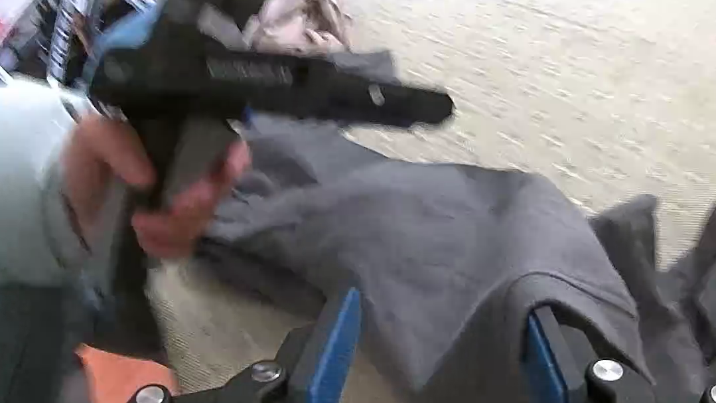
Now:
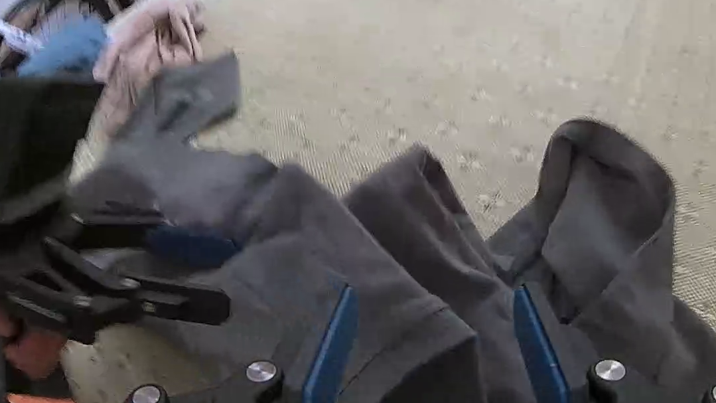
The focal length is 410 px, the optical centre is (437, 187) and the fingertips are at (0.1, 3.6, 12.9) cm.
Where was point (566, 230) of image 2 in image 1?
out of view
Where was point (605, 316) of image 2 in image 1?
out of view
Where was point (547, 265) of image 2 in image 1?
[699, 312]
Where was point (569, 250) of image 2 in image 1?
out of view
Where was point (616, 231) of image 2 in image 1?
out of view
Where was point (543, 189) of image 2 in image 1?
[701, 247]
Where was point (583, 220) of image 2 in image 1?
out of view
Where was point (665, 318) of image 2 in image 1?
out of view
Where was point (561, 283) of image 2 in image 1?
[710, 329]
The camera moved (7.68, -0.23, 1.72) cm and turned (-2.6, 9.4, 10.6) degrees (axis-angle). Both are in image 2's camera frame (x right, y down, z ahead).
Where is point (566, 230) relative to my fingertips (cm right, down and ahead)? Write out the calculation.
Match in image 1: out of view, so can't triangulate
Depth by eye: about 22.6 cm
Right of the camera: about 7.4 cm
Down from the camera: about 2.5 cm
From the fingertips = (right, down, depth) - fingertips = (7.4, 2.5, 22.6) - (0.1, 3.6, 12.9) = (7.3, -1.1, 9.7) cm
Would closing now pinch that exact spot? no
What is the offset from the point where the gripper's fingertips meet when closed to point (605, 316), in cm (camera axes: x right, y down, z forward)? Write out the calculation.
Match in image 1: out of view, so can't triangulate
Depth by eye: about 18.0 cm
Right of the camera: about 8.1 cm
Down from the camera: about 6.2 cm
From the fingertips = (right, down, depth) - fingertips = (8.1, 6.2, 18.0) - (0.1, 3.6, 12.9) = (8.0, 2.6, 5.1) cm
Would closing now pinch that exact spot? no
